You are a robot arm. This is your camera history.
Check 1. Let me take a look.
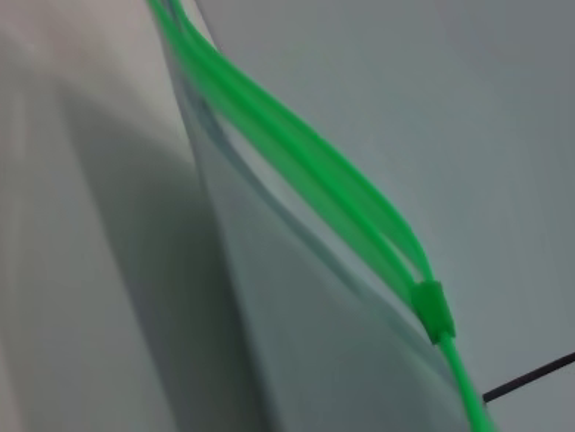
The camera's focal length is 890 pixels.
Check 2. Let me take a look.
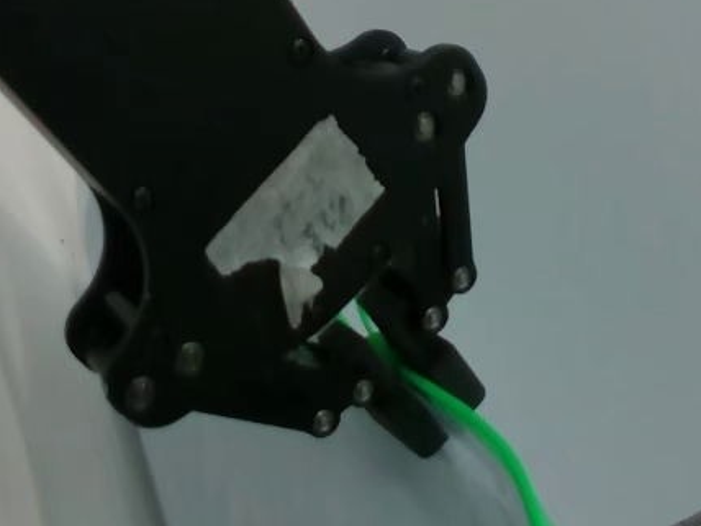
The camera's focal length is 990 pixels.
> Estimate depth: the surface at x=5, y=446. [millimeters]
332
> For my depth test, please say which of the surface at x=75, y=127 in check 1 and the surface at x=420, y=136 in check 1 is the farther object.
surface at x=420, y=136 in check 1
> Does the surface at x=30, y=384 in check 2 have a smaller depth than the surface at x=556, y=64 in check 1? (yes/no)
Yes.
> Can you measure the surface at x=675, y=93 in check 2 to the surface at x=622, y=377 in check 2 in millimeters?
115
